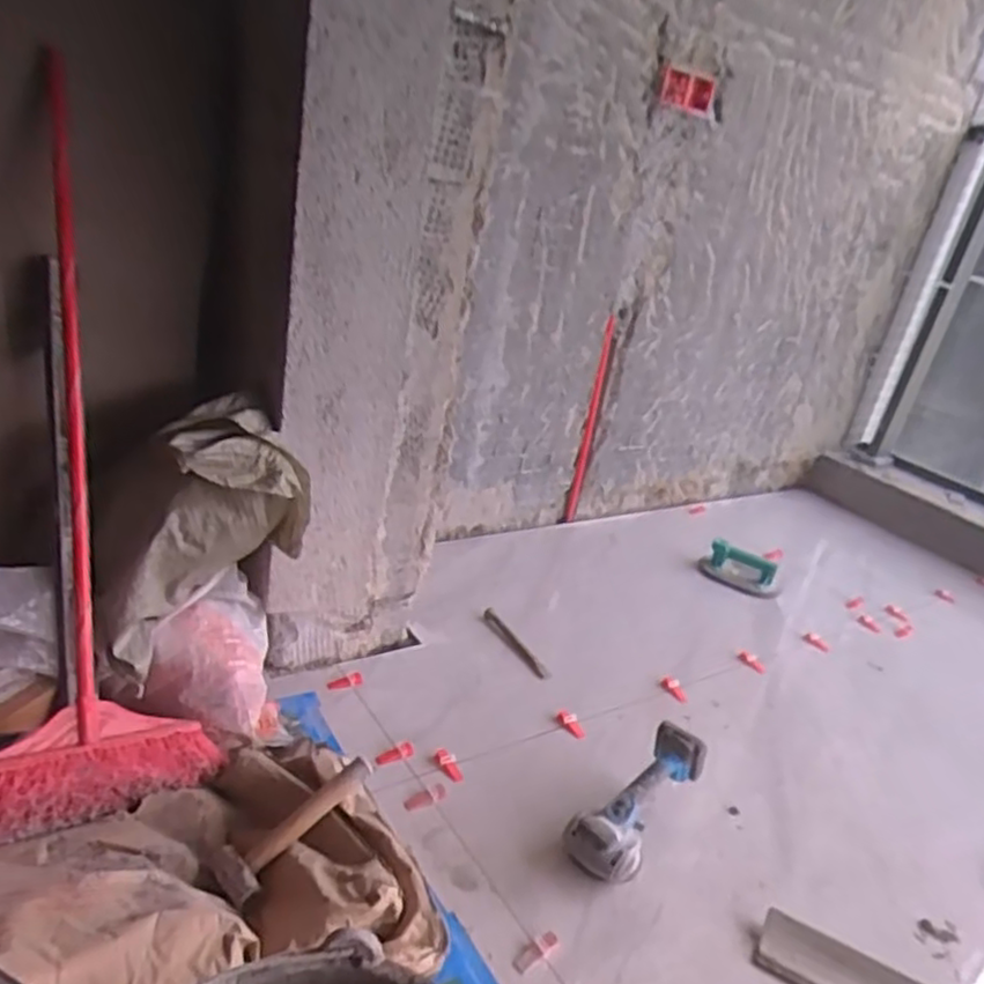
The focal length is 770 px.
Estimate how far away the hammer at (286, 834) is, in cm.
106.8
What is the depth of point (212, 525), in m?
1.142
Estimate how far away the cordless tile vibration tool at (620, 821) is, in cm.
123.4
